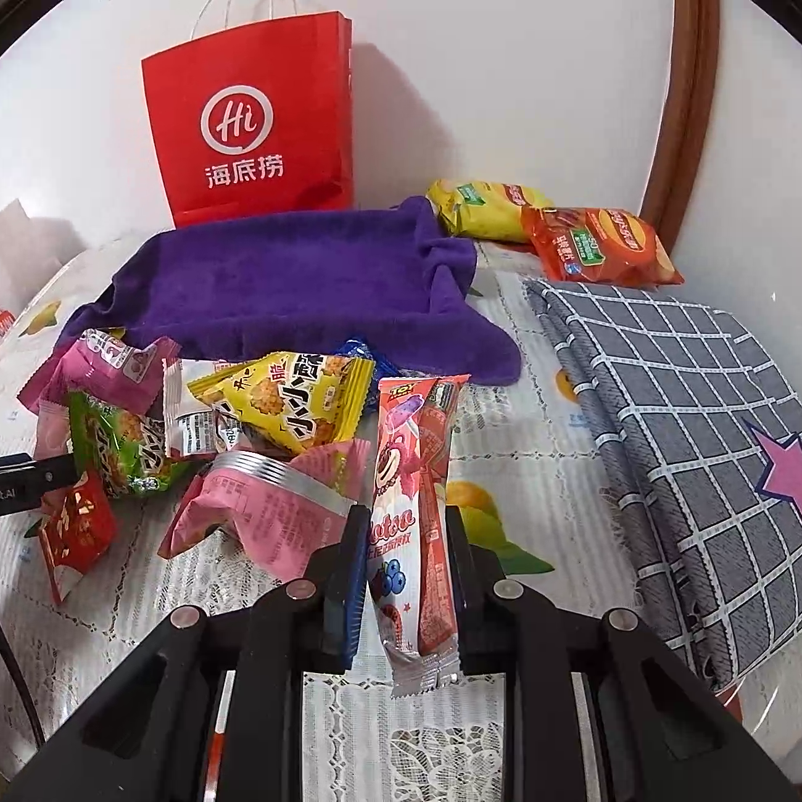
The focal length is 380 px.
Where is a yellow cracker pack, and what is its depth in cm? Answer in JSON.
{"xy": [291, 401], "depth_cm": 17.2}
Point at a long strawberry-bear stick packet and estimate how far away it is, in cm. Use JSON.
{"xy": [414, 493], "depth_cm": 10.4}
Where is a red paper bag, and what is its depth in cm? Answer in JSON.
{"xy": [249, 124], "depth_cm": 28.6}
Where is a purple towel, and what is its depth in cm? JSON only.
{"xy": [298, 277], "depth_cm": 32.7}
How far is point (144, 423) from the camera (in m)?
0.173
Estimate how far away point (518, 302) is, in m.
0.320
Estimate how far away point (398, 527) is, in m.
0.101
